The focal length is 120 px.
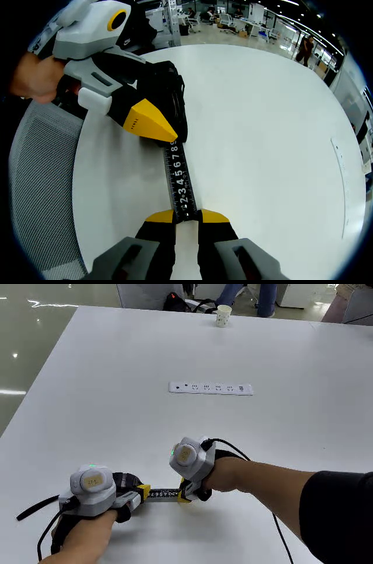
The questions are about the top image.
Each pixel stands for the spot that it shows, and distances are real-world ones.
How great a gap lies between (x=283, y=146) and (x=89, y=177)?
307mm

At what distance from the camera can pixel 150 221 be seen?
7.4cm

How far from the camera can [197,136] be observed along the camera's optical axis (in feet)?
0.533

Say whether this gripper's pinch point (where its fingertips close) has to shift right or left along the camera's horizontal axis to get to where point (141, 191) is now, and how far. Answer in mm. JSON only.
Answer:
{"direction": "left", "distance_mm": 61}

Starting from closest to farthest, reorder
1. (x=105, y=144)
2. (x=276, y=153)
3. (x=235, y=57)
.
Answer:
(x=276, y=153) < (x=105, y=144) < (x=235, y=57)

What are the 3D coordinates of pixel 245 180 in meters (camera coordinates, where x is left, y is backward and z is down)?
(-0.070, -0.134, 0.040)

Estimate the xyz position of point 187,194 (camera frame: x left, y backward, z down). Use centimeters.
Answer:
(0.0, -11.0, 4.4)

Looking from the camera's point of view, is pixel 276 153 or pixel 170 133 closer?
pixel 170 133

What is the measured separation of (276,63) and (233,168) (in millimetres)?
420

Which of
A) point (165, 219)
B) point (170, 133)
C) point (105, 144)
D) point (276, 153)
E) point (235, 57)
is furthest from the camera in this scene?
point (235, 57)

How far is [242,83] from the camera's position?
204 mm

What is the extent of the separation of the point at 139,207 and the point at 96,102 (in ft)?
0.405

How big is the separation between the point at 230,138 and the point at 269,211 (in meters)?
0.113

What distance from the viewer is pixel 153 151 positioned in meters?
0.158

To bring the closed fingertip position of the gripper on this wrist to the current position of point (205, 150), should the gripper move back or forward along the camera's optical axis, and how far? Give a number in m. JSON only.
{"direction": "forward", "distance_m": 0.028}

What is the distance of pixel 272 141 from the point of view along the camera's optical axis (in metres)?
0.151

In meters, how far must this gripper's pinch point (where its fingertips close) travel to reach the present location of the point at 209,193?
0.025

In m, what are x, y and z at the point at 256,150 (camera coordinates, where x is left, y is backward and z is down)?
(-0.092, -0.148, 0.002)

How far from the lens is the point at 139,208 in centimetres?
13.0

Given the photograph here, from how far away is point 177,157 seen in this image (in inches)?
4.96

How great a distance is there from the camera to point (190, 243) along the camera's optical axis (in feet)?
0.362

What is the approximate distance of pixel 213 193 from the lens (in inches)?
5.21

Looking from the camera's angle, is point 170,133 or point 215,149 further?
point 215,149

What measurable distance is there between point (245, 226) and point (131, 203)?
140 mm

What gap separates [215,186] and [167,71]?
143 mm

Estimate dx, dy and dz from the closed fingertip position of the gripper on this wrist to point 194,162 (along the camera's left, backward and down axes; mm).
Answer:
(-5, -23, -45)
